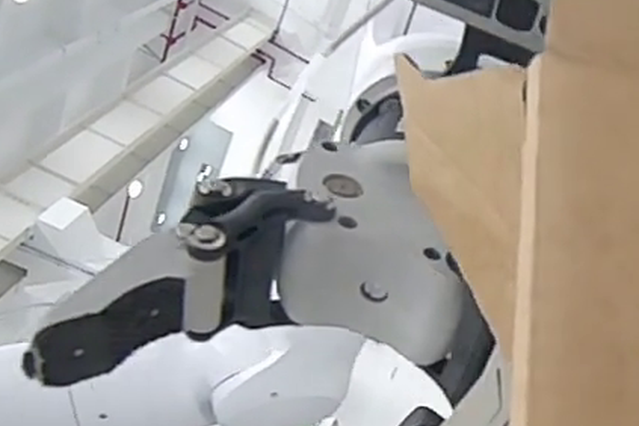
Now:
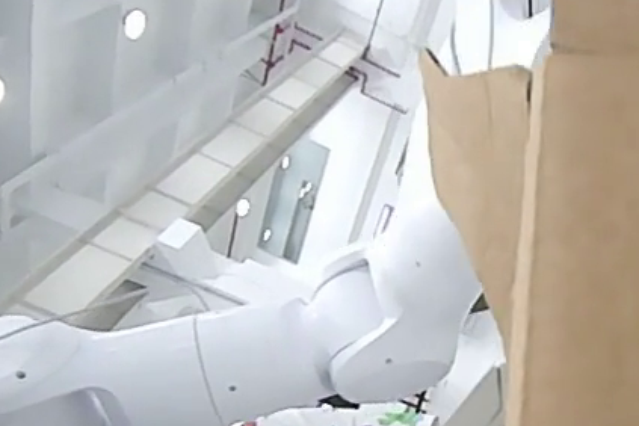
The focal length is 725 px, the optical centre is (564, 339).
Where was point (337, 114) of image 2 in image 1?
[241, 97]
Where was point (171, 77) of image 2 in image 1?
[60, 47]
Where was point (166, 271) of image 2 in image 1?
[48, 252]
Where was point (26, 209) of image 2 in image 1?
out of view
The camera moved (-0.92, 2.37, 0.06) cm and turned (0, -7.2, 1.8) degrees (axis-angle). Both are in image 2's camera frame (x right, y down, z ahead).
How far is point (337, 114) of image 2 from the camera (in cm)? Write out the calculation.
In image 1: (241, 97)
Lens distortion: small
Corrected for the turn = (241, 97) rotated by (0, 7.2, -1.8) degrees = (338, 117)
Disparity in y = 117 - 114 = 3 px, too small to triangulate
Depth ~ 601.8 cm
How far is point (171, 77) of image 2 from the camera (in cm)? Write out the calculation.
In image 1: (60, 47)
Lens distortion: too large to triangulate
Depth ~ 559.7 cm
